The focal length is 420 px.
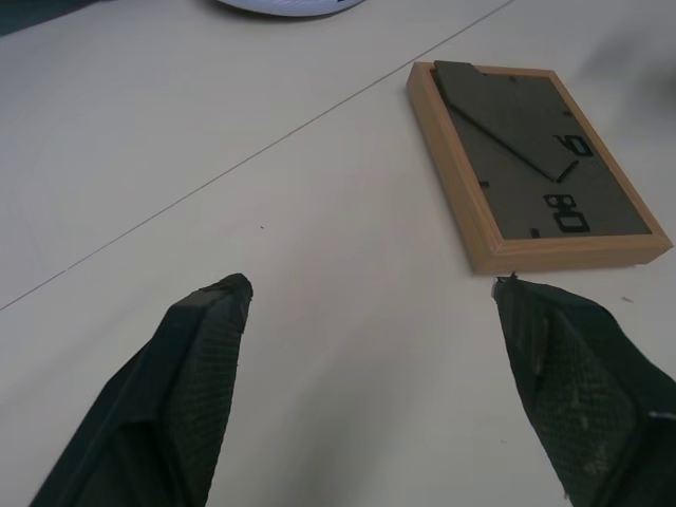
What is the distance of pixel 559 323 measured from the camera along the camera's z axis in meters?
0.072

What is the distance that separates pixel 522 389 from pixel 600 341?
0.99 inches

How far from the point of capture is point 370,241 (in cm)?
23.6

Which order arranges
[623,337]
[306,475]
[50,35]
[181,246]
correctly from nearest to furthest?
1. [623,337]
2. [306,475]
3. [181,246]
4. [50,35]

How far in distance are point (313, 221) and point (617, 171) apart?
0.639ft

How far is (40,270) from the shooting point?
0.654ft

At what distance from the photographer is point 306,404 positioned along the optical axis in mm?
179

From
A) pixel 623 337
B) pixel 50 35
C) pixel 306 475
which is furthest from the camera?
pixel 50 35

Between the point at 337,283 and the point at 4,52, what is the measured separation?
0.921 ft

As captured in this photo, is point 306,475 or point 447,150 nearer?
point 306,475

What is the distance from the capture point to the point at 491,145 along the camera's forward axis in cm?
25.2

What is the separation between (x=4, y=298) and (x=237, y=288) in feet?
0.531

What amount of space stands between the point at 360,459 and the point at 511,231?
0.135 meters

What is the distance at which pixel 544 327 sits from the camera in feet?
0.252

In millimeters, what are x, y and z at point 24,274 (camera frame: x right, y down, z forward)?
(-151, 9, 197)

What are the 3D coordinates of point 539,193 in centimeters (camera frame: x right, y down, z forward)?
(11.5, -3.5, 23.6)

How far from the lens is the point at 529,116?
27.4 cm

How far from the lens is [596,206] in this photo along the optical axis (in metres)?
0.238

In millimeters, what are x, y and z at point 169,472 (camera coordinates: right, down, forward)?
(-25, 33, 61)

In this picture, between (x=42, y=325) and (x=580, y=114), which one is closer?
(x=42, y=325)

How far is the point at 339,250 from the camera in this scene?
22.9 centimetres

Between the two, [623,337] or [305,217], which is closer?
[623,337]

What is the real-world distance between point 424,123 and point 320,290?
0.145 meters
